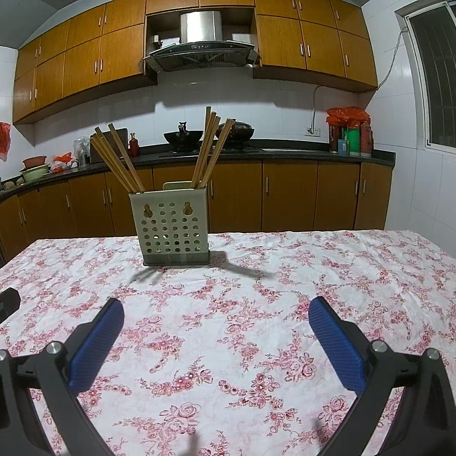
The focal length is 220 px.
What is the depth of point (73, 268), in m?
0.405
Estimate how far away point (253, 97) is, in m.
1.743
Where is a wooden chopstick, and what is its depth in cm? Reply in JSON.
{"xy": [215, 155], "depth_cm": 32.0}
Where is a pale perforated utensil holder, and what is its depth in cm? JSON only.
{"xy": [170, 219], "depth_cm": 38.0}
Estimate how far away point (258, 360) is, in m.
0.219
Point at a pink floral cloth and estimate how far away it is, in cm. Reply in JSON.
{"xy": [217, 378], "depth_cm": 20.1}
